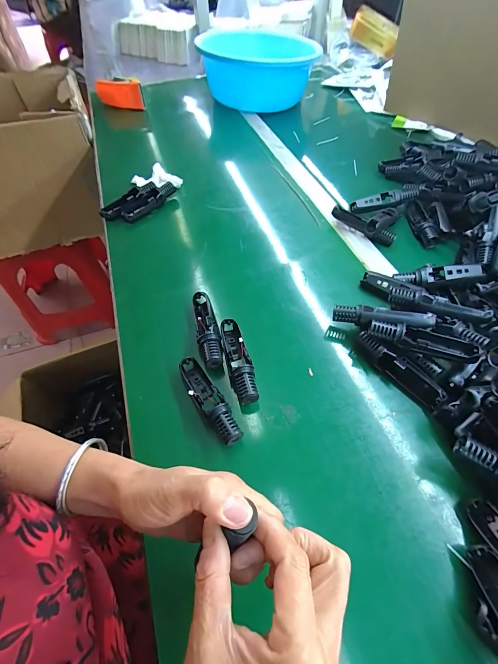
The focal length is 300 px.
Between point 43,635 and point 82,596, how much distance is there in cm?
3.5

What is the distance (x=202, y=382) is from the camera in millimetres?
388

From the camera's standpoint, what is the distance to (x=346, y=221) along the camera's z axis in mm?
553

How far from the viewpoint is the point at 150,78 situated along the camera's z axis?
1.254 meters

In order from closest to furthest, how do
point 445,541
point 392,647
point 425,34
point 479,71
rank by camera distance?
point 392,647, point 445,541, point 425,34, point 479,71

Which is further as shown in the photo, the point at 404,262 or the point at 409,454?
the point at 404,262

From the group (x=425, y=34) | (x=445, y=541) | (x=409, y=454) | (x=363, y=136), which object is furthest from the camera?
(x=363, y=136)

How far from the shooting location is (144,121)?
0.925 meters

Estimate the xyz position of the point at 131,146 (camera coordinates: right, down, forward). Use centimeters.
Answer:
(-34.7, -54.9, 91.3)

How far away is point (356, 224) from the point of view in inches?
21.60

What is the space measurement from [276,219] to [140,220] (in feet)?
0.869

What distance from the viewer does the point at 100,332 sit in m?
1.338

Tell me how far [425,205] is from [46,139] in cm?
91.9

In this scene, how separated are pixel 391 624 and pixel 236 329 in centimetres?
33.8

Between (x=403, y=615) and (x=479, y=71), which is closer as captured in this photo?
(x=403, y=615)

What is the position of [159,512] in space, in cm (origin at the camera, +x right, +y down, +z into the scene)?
(-5.9, 12.0, 20.1)

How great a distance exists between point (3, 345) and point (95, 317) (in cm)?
42.1

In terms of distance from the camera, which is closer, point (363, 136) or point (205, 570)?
point (205, 570)

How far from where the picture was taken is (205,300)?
0.457 metres

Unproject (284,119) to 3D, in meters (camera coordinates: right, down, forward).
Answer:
(0.110, -0.645, 0.930)

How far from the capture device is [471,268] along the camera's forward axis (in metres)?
0.438

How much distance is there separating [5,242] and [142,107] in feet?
1.864

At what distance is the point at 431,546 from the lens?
0.285 metres
